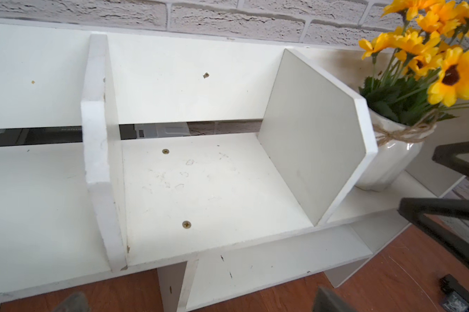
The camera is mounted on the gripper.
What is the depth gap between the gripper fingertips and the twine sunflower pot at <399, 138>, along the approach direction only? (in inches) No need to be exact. 6 inches
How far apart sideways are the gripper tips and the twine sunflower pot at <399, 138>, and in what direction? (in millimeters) 192 millimeters right
